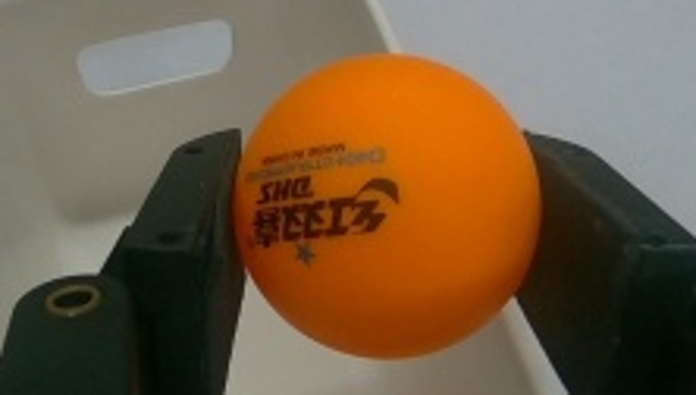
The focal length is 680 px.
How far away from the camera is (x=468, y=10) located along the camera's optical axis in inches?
11.25

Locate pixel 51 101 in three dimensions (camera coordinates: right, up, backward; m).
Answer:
(-0.079, 0.026, -0.176)

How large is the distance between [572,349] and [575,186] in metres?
0.020

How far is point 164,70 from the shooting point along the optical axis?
0.843 ft

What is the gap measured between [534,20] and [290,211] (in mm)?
234

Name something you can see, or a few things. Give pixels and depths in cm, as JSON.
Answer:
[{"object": "white bin", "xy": [4, 70], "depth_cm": 15.7}, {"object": "orange ball", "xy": [387, 205], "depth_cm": 8.0}]

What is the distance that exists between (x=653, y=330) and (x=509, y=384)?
0.195ft

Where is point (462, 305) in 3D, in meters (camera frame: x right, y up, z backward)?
(0.014, -0.013, -0.084)

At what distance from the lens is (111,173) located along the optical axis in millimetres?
208

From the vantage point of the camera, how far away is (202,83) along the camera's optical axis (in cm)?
19.2

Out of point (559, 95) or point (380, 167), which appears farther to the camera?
point (559, 95)

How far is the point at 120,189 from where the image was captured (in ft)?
0.706

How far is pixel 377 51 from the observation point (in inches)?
6.20

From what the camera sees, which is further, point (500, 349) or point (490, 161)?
point (500, 349)

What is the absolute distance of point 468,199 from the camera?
0.270 ft

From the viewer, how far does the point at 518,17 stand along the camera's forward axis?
0.941 ft

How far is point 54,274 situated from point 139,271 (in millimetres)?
153

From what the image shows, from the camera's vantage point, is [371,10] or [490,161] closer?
[490,161]
